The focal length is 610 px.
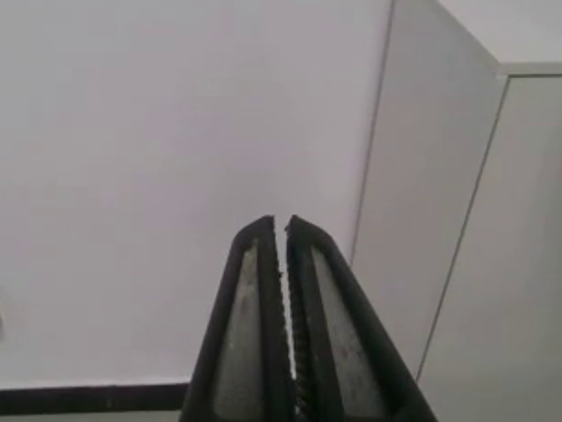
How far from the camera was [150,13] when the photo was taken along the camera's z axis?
2.001 ft

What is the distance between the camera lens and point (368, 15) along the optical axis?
0.64 m

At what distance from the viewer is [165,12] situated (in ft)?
2.00

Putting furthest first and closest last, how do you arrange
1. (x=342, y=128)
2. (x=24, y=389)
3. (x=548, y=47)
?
(x=24, y=389)
(x=342, y=128)
(x=548, y=47)

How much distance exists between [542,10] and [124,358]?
699 millimetres

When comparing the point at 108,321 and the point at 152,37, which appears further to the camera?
the point at 108,321

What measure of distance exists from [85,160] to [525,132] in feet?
1.53

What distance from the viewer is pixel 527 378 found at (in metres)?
0.62

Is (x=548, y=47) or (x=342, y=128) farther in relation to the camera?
(x=342, y=128)

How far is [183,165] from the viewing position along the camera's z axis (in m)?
0.71

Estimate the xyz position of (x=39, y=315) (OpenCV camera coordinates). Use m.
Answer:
(-0.338, 0.146, 0.820)

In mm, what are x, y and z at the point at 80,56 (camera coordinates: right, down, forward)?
(-207, -158, 624)

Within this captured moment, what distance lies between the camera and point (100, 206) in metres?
0.73

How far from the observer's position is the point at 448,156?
0.50 metres

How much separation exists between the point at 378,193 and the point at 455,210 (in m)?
0.21

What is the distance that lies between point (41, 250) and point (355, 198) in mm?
404

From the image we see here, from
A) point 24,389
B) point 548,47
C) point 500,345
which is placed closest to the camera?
point 548,47

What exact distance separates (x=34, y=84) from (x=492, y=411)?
596mm

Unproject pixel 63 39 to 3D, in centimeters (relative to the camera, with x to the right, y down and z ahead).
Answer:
(-21.9, -17.2, 61.2)

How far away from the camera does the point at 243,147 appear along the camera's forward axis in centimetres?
70.7

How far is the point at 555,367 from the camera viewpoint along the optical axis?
0.61m

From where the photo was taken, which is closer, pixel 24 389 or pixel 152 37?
pixel 152 37

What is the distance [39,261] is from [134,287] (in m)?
0.13
